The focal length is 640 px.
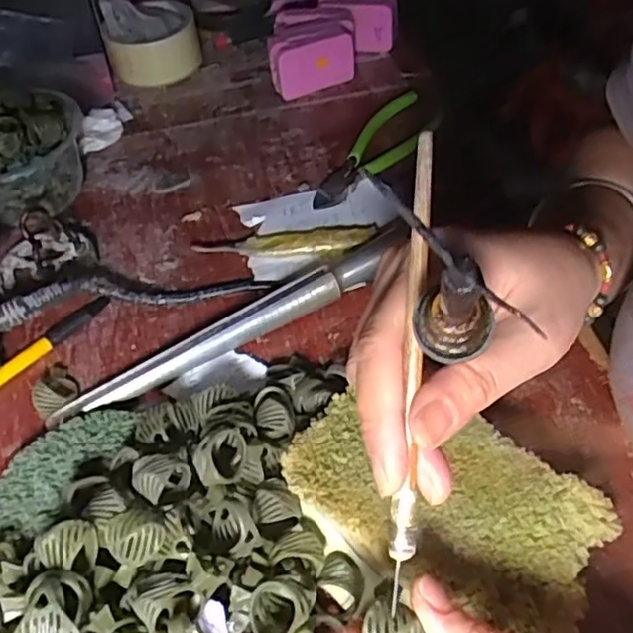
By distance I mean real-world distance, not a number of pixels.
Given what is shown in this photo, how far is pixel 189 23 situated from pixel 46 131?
241 mm

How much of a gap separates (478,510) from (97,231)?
0.354 meters

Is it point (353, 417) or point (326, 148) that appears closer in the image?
point (353, 417)

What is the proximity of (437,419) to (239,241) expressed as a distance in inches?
11.72

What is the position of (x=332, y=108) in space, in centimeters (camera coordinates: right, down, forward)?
(1.5, -19.1, 59.2)

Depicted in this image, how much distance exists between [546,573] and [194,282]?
29.0 cm

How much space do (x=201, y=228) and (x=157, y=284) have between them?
0.063 m

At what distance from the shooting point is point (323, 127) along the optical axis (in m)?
0.572

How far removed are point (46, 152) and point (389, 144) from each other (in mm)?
266

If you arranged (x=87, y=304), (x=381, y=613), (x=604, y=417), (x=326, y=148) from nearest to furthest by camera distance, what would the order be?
(x=381, y=613)
(x=604, y=417)
(x=87, y=304)
(x=326, y=148)

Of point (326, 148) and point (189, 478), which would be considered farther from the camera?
point (326, 148)

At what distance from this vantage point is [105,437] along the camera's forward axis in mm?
346

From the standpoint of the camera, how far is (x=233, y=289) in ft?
1.433

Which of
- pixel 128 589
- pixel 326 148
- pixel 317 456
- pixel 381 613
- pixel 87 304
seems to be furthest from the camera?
pixel 326 148

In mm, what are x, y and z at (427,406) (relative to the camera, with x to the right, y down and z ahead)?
(36, 29, 210)

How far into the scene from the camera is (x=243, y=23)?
0.683m

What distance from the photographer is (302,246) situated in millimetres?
456

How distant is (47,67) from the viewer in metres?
0.616

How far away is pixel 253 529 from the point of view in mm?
286

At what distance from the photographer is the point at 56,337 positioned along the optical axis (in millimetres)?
419

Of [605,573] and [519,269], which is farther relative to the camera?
[605,573]

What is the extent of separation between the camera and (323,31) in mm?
588

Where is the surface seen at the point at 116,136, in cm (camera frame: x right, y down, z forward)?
(-17.9, -16.1, 57.7)
